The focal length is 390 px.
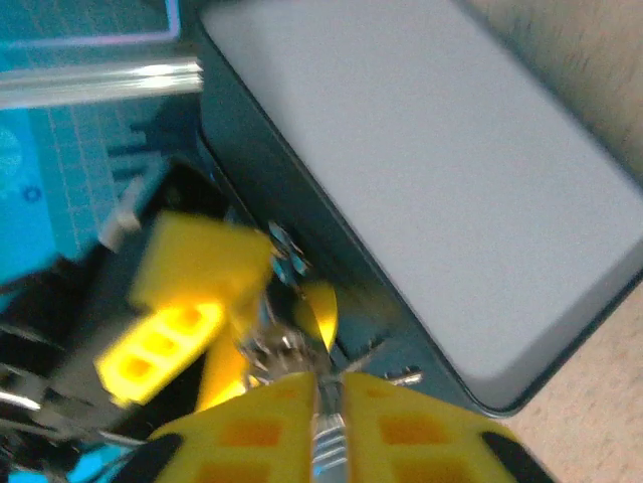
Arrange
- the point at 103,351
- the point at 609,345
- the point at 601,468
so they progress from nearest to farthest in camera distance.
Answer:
1. the point at 103,351
2. the point at 609,345
3. the point at 601,468

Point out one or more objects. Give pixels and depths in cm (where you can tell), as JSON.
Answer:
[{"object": "dark box", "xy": [423, 172]}, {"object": "thin silvery key", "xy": [327, 443]}, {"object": "blurred padlock", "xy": [271, 337], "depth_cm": 10.7}]

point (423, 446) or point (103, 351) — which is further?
point (103, 351)

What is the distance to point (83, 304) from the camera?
0.145 m

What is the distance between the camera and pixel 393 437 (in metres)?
0.065

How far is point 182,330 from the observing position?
0.115m

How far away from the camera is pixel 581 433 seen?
24.1 cm

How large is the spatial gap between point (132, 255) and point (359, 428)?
95mm

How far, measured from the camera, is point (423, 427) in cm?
7.1

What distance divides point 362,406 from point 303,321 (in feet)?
0.161

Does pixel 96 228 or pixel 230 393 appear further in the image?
pixel 96 228

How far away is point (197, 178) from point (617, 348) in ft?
0.783

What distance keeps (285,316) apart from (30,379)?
9.1 centimetres

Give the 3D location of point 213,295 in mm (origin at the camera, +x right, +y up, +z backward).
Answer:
(-31, -14, -111)

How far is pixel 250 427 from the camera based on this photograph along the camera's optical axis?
0.232ft

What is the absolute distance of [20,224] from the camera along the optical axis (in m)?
0.628

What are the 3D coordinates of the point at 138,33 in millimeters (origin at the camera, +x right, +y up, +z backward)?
(-296, 339, -624)

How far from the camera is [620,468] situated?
0.222 m
